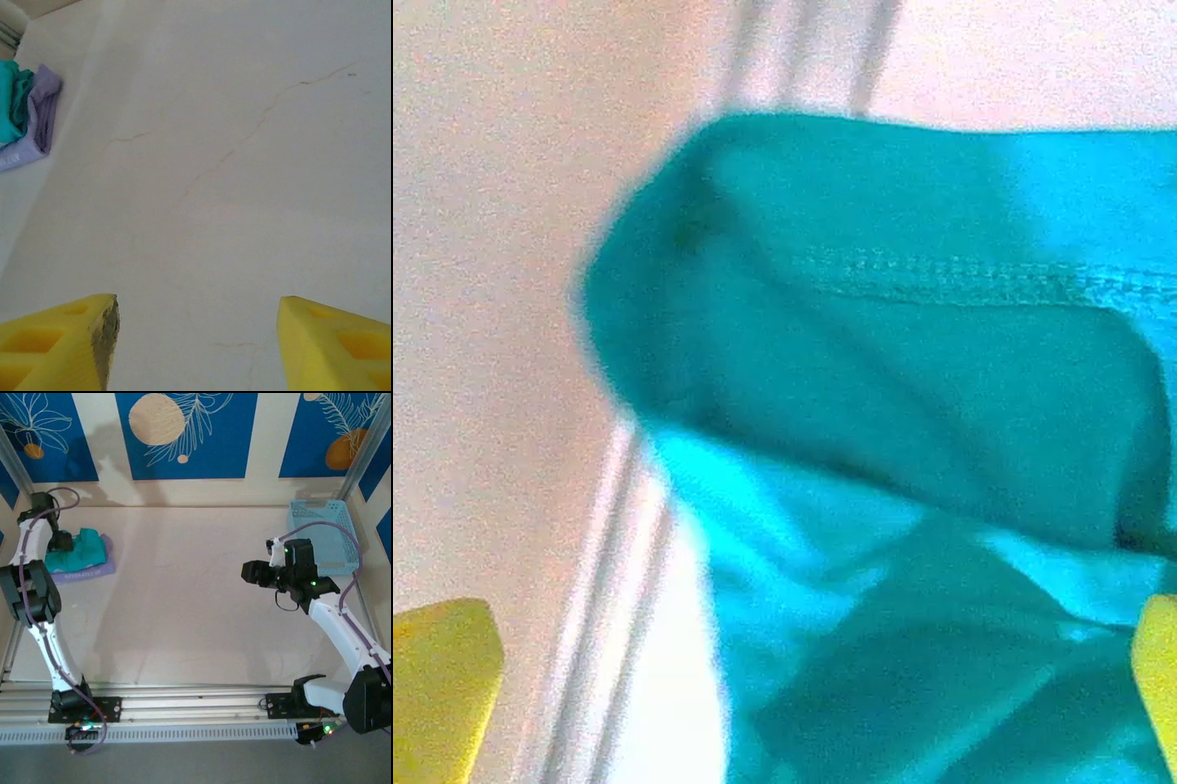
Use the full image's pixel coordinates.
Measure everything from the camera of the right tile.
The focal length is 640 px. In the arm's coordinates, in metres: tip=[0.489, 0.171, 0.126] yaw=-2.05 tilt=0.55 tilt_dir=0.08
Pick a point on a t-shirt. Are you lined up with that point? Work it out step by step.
T-shirt: pixel (968, 409)
Spot straight below the gripper: (890, 548)
Offset right in the image ≈ 0.017 m
Offset up in the image ≈ 0.031 m
Image right, in the arm's axes = (cos(yaw), sin(yaw)) = (cos(-2.05), sin(-2.05)) = (-0.461, -0.887)
Image up, in the arm's axes = (-sin(yaw), cos(yaw)) = (0.887, -0.461)
Move = offset right × image right + offset up × image up = 0.017 × (-0.461, -0.887) + 0.031 × (0.887, -0.461) = (0.020, -0.029) m
Target = tip + move = (0.489, 0.171) + (0.020, -0.029) = (0.509, 0.142) m
Distance to move = √(0.020² + (-0.029)²) = 0.035 m
Lined up (within 0.02 m)? 0.035 ≥ 0.02, so no
